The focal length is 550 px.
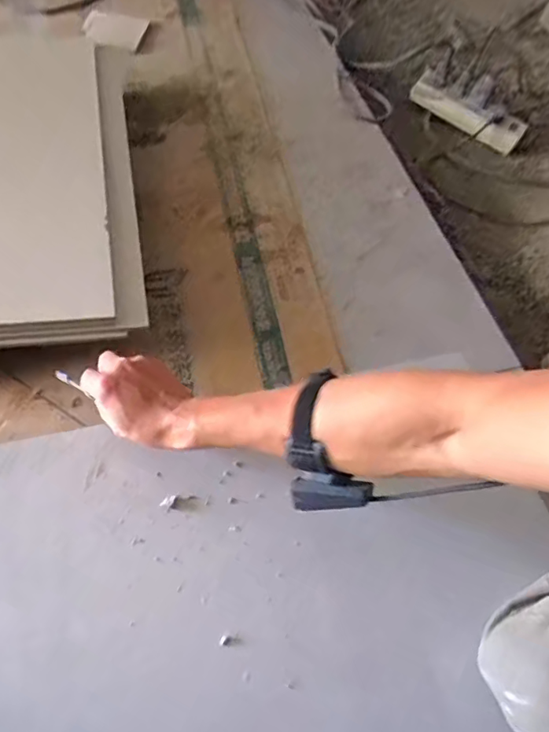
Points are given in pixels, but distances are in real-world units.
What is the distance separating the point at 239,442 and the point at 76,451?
205 millimetres

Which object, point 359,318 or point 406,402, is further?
point 359,318

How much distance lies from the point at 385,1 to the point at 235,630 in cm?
138.7

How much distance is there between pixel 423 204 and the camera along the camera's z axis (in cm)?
95.8

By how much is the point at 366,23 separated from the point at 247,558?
3.845 ft

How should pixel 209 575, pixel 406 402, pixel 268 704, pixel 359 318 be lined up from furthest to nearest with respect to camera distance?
pixel 359 318 > pixel 209 575 > pixel 268 704 > pixel 406 402

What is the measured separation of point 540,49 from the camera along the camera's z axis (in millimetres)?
1357

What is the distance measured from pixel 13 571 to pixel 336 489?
32.3 cm

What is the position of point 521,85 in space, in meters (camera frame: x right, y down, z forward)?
(0.482, -0.537, 1.265)

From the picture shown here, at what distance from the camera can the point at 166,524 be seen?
54.1 cm

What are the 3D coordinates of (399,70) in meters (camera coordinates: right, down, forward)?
(0.225, -0.533, 1.170)

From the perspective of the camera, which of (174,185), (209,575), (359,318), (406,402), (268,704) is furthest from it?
(174,185)

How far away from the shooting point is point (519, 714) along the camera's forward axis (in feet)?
1.38

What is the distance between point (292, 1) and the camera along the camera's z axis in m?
1.29

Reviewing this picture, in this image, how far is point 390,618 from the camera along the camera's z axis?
51.4 centimetres

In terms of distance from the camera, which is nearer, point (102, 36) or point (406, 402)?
point (406, 402)

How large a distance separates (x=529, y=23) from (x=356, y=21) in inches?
17.21

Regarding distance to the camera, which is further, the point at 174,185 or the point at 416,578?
the point at 174,185

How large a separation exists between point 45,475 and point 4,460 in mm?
49

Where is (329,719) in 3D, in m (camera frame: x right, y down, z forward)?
(0.052, 0.325, 0.459)

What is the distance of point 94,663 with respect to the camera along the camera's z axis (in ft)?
1.49

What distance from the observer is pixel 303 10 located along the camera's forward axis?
4.175 ft

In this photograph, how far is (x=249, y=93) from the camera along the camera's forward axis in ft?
3.51
